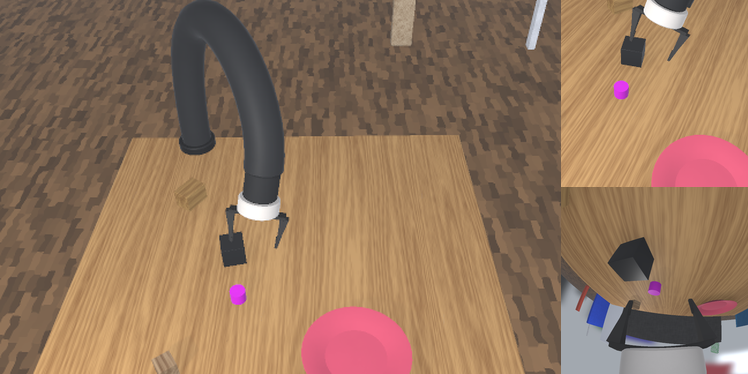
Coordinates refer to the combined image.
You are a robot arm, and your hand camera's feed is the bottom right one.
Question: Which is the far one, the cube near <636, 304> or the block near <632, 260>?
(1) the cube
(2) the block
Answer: (1)

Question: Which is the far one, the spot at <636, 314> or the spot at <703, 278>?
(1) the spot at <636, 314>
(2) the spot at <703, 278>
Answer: (1)

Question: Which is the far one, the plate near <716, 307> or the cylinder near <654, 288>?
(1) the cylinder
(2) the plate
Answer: (2)

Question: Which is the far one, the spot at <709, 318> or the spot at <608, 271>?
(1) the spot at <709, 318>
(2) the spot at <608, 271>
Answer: (1)

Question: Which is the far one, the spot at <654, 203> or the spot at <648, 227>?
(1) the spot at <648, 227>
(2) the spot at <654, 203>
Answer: (1)

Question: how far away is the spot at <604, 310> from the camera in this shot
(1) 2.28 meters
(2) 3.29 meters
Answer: (1)

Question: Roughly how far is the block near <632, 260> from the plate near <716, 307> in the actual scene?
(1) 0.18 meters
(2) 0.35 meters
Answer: (2)

